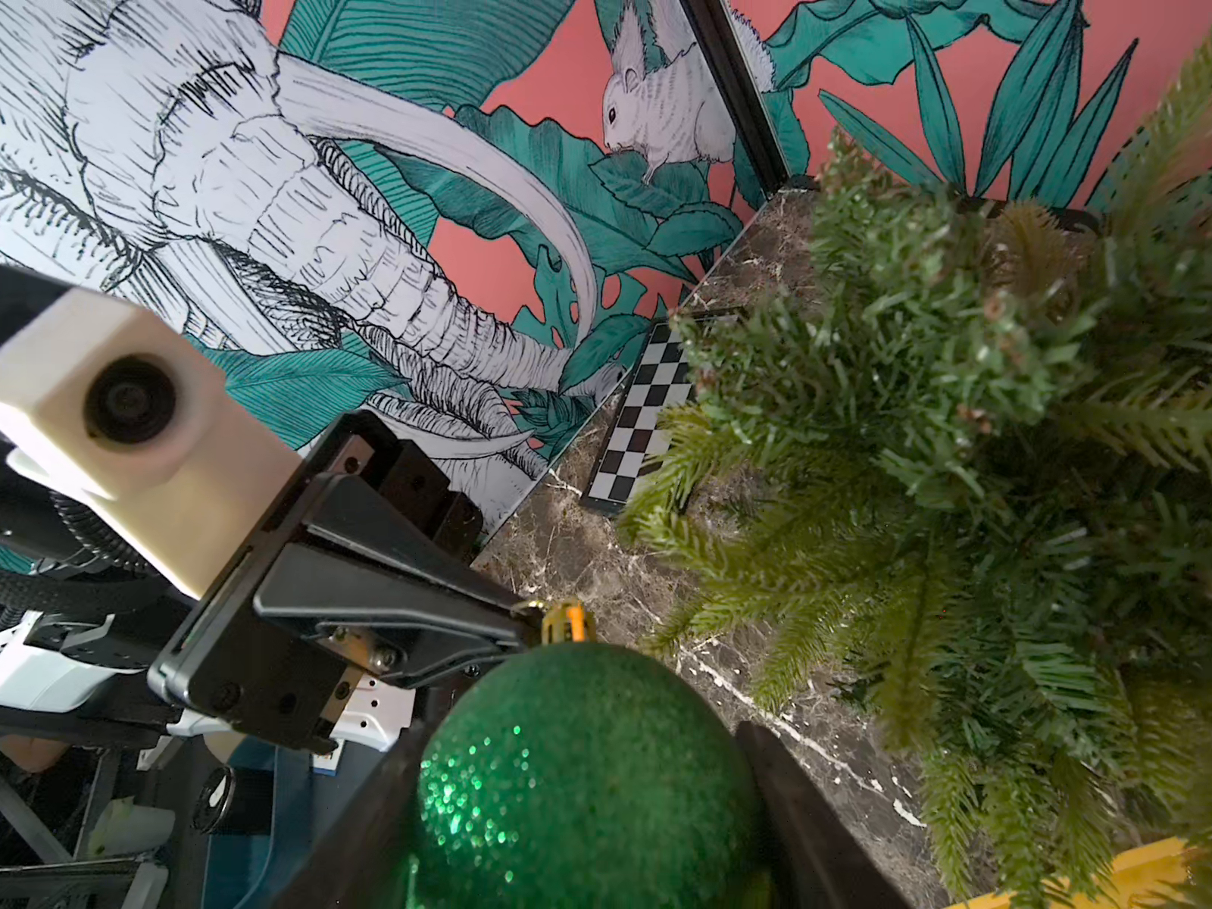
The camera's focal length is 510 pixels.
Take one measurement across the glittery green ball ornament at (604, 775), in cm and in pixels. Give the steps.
Physical size: about 4.8 cm
Endpoints: (418, 775), (751, 775)
Size in pixels = 751 - 418 = 333 px
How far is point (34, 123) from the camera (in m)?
0.427
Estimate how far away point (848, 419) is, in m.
0.150
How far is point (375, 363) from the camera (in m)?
0.650
